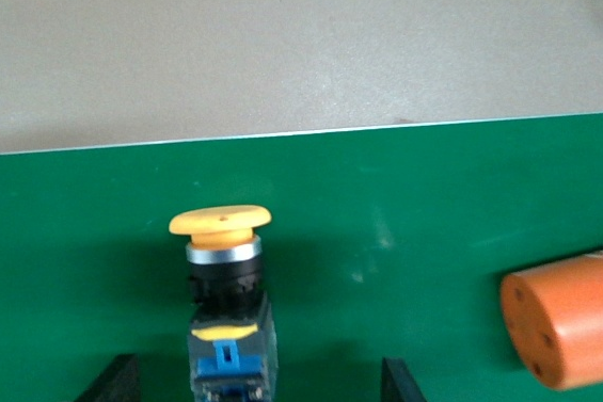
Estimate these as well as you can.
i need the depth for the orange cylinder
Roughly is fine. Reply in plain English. The orange cylinder sits 14 cm from the camera.
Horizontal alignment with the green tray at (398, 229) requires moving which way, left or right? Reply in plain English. The lateral correction needed for the green tray is to the right.
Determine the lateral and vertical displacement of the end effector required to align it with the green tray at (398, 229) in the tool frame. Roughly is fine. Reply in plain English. To center the green tray at (398, 229) on the tool axis, the gripper moves 6 cm right and 5 cm up.
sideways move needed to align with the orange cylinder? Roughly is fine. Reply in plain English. The TCP must translate sideways to align with the orange cylinder, by 11 cm right.
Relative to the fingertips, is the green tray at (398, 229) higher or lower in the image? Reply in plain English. In the image, the green tray at (398, 229) appears higher than the fingertips.
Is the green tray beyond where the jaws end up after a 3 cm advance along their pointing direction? Nope.
